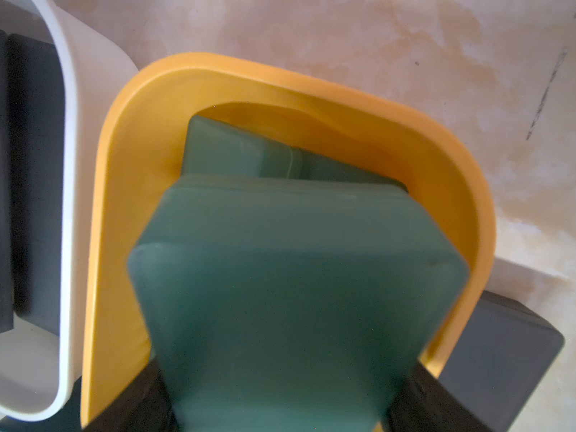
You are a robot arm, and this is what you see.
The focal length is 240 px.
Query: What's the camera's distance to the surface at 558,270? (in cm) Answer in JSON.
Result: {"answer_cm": 14.9}
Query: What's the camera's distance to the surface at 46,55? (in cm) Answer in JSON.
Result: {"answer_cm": 13.6}
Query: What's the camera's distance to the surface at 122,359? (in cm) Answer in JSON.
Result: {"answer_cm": 15.4}
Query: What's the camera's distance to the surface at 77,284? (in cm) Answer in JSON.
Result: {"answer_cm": 12.7}
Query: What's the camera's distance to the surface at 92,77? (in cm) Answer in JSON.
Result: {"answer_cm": 10.6}
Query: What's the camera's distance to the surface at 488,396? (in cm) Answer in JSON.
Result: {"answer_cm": 14.6}
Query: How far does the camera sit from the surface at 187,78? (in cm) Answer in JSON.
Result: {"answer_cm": 9.8}
